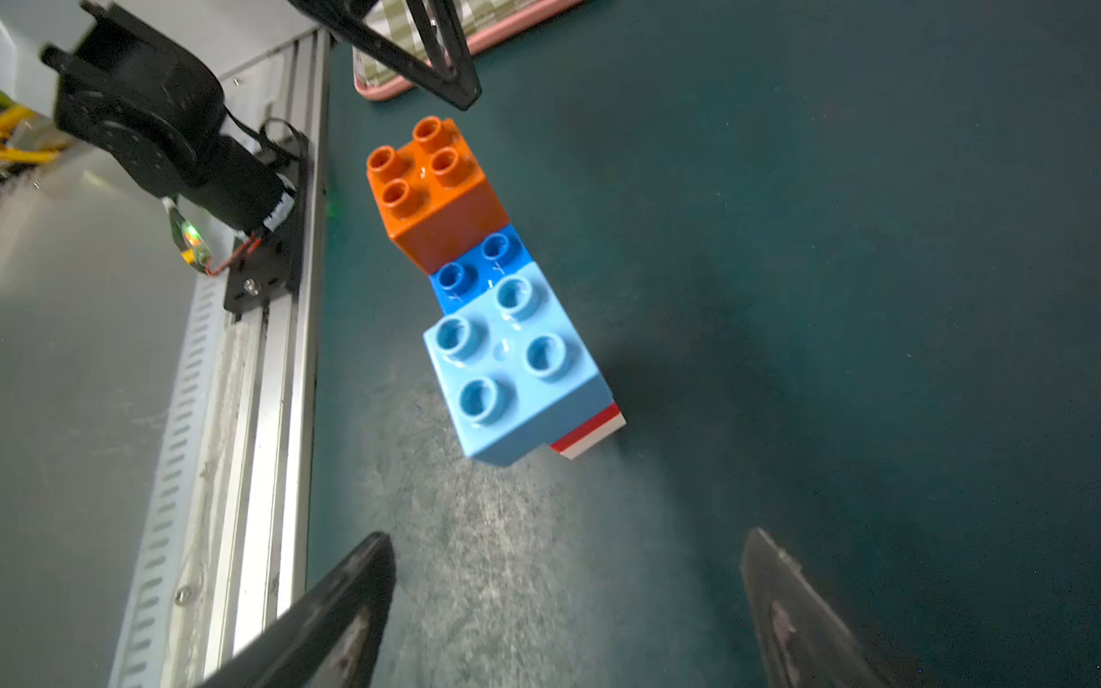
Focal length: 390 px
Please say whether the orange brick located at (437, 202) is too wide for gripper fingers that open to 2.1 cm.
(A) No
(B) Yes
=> (B) Yes
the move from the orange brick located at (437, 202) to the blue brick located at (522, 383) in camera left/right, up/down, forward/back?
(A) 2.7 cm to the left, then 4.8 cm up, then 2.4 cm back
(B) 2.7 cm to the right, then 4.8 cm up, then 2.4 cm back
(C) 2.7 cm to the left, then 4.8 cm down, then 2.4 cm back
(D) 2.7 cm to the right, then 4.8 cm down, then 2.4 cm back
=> (D) 2.7 cm to the right, then 4.8 cm down, then 2.4 cm back
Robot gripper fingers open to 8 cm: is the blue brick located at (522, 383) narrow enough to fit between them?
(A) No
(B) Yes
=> (B) Yes
